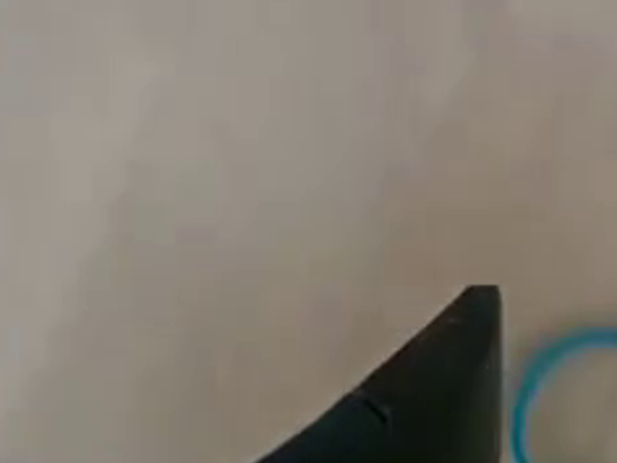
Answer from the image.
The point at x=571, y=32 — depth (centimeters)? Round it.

14 centimeters

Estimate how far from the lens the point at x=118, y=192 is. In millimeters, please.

153 millimeters

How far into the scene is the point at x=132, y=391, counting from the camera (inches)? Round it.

6 inches

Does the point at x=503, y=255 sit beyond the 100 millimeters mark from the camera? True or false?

true

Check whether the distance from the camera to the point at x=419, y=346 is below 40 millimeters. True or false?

false

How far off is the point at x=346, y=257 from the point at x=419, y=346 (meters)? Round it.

0.06 meters

